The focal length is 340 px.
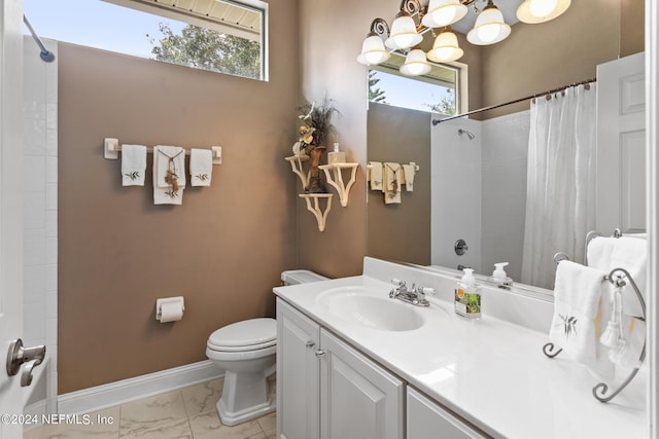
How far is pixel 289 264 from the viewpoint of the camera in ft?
8.90

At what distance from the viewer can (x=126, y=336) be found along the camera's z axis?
2.16m

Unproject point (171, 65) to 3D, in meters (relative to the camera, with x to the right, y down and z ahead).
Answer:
(-1.05, -1.02, 2.25)

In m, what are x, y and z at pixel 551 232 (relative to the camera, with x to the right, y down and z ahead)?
(0.76, 0.05, 1.16)

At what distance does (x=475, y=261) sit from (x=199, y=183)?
5.75 ft

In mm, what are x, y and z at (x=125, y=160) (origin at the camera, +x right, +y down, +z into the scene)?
(-1242, -357, 2064)

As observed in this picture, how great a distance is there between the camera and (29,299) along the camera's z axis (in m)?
1.89

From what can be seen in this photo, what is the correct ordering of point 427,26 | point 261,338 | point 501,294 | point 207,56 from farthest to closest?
point 207,56
point 261,338
point 427,26
point 501,294

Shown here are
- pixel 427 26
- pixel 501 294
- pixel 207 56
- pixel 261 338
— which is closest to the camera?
pixel 501 294

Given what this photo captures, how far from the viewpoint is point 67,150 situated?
1966 millimetres

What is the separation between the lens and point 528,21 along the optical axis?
121 centimetres

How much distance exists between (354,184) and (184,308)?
4.67 feet

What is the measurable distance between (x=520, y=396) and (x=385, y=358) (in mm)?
329

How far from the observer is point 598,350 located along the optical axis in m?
0.74

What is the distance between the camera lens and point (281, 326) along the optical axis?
1610 millimetres

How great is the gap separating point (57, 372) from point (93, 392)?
0.76ft

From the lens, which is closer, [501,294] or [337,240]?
[501,294]

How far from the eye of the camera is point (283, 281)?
2.55 meters

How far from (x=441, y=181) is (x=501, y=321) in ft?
2.19

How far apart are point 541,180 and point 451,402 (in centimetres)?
85

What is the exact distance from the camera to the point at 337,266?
7.44ft

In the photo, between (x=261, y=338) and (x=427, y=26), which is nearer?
(x=427, y=26)

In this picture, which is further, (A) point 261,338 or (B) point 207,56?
(B) point 207,56
